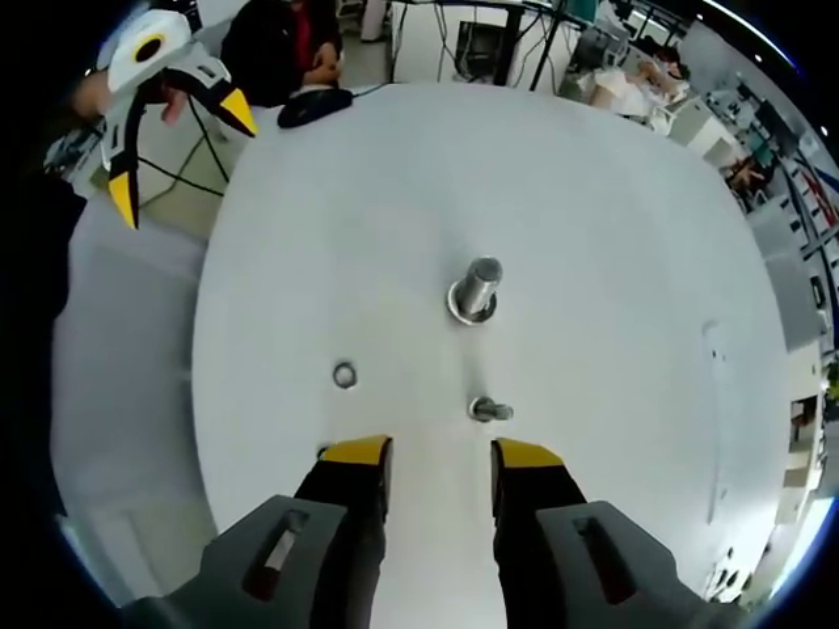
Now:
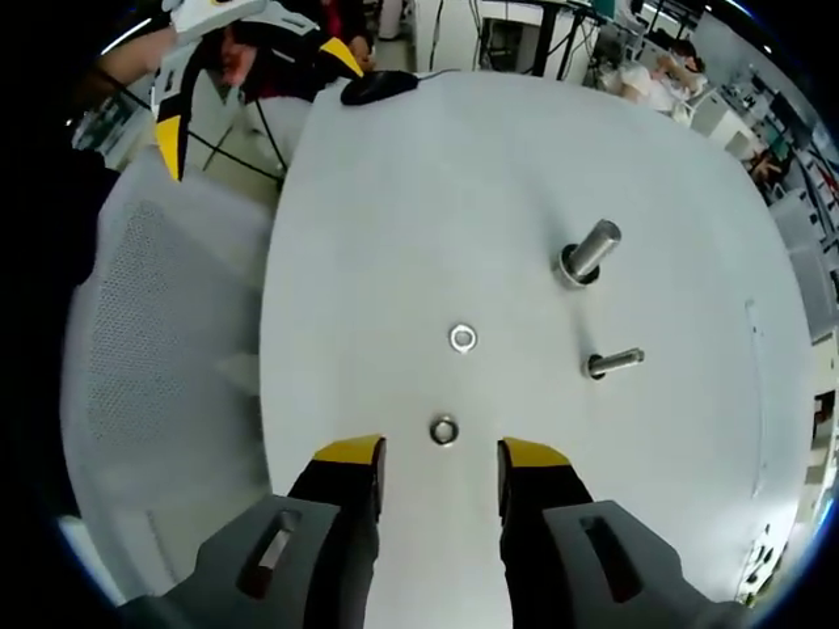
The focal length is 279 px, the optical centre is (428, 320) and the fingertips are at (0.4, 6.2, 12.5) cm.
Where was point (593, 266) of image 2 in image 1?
[481, 305]
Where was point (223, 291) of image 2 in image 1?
[164, 318]
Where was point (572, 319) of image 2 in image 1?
[462, 358]
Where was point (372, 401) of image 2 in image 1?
[271, 429]
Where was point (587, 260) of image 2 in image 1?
[474, 300]
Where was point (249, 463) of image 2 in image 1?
[187, 475]
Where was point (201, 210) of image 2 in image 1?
[144, 246]
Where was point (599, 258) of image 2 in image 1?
[483, 300]
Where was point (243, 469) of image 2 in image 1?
[182, 479]
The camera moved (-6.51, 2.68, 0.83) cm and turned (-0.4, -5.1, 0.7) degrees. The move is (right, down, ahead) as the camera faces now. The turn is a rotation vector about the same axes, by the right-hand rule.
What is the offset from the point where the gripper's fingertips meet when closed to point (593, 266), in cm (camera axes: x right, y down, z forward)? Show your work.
Match in image 1: (481, 305)
Lens distortion: too large to triangulate
Estimated depth ~ 16.9 cm
Right of the camera ~ 11.6 cm
Down from the camera ~ -3.8 cm
Offset = (right, down, depth) - fingertips = (11.6, -3.8, 16.9) - (0.4, 6.2, 12.5) = (11.2, -10.0, 4.4) cm
Is that point where the fingertips would close? no
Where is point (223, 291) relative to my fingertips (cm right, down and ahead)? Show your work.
Match in image 1: (164, 318)
Lens distortion: too large to triangulate
Estimated depth ~ 19.6 cm
Right of the camera ~ -18.1 cm
Down from the camera ~ -2.5 cm
Offset = (right, down, depth) - fingertips = (-18.1, -2.5, 19.6) - (0.4, 6.2, 12.5) = (-18.5, -8.7, 7.1) cm
Is that point where the fingertips would close? no
